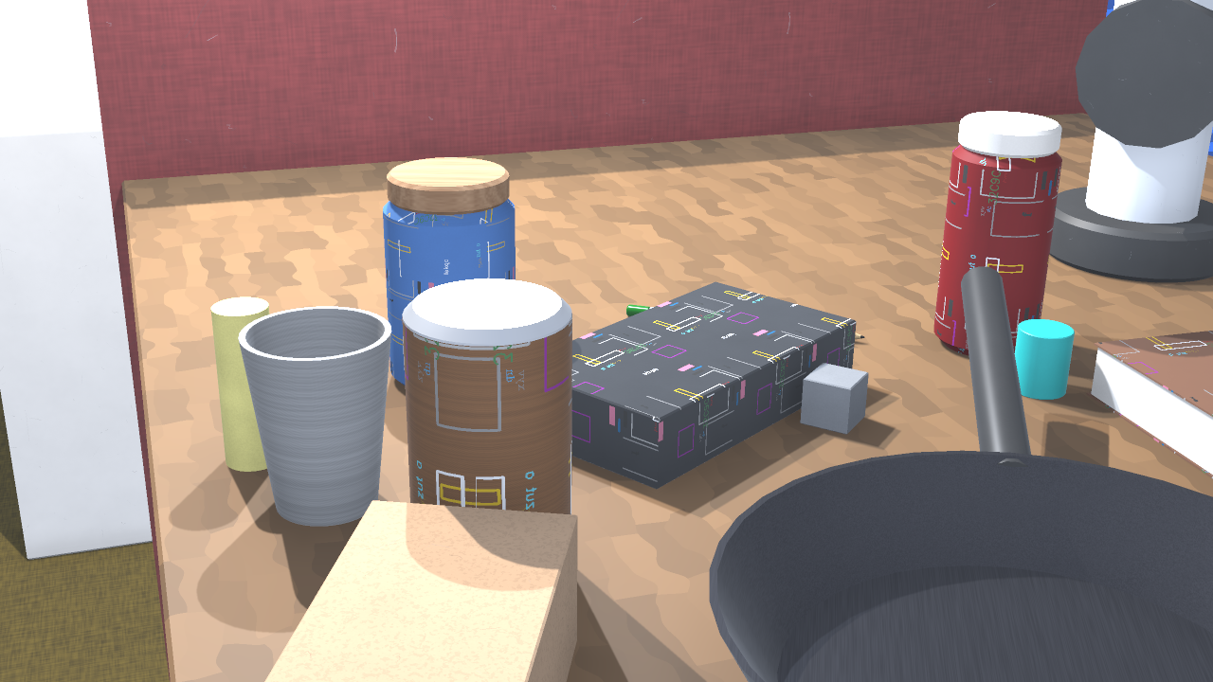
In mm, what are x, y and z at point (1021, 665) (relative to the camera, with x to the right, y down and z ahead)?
(156, 122, 527)

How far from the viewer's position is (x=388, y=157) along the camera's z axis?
1230mm

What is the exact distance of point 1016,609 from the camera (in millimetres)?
563

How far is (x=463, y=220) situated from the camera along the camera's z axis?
2.367ft

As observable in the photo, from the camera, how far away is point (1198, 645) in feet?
1.775

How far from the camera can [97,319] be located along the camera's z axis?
1.757m

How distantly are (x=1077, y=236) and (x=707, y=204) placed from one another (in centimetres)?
29.0

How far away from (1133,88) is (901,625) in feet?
1.703

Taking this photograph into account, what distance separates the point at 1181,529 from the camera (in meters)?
0.569

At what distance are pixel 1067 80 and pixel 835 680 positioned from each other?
3.517ft

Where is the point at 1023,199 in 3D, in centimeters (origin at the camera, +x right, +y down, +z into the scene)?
(23.2, -7.9, 78.0)

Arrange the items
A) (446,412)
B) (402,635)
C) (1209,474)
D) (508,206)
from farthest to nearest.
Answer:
(508,206) > (1209,474) > (446,412) > (402,635)

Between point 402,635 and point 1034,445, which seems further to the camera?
point 1034,445

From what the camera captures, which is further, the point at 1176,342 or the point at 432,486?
the point at 1176,342

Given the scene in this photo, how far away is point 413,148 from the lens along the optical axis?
123.5cm

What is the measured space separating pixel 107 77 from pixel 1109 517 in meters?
0.869

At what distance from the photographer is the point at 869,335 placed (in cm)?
85.4

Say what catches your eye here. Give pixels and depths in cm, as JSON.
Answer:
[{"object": "jar", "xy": [999, 215], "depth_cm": 78.5}, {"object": "block", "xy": [834, 398], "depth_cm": 71.9}]
